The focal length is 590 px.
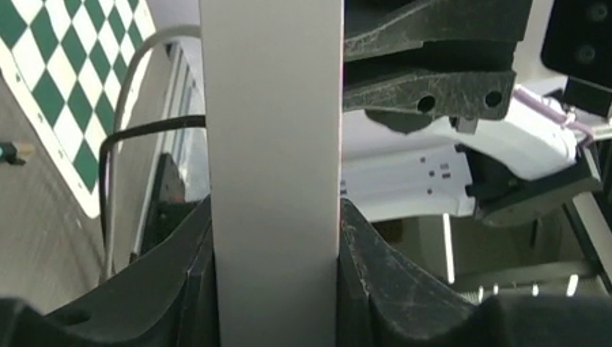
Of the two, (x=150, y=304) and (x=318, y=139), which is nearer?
(x=150, y=304)

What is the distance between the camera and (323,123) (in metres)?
0.10

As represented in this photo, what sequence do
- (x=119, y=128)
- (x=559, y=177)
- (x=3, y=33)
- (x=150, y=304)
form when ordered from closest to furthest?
(x=150, y=304) < (x=3, y=33) < (x=559, y=177) < (x=119, y=128)

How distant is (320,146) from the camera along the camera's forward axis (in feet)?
0.33

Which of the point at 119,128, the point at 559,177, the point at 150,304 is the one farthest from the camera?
the point at 119,128

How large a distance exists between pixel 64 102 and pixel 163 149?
233 millimetres

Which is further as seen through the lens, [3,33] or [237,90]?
[3,33]

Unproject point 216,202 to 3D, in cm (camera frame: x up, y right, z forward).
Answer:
(-0.5, -1.5, 10.2)

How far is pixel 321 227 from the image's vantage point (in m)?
0.10

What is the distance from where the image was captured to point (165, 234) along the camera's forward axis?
638 mm

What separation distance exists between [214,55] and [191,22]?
2.491 feet

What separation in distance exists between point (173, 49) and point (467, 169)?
1.506ft

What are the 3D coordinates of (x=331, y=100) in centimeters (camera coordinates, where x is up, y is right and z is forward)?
(1.2, 0.4, 9.6)

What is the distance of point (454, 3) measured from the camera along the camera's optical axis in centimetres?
22.2

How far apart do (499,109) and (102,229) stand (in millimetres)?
379

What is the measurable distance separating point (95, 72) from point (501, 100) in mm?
424

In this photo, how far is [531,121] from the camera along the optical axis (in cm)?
47.5

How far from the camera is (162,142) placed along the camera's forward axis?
716mm

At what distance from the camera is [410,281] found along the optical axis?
3.48 inches

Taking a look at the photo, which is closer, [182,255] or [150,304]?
[150,304]

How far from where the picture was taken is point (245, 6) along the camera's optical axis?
0.09 metres

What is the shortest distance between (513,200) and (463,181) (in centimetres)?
5.1

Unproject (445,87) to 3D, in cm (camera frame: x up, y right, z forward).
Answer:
(3.5, 5.6, 23.8)
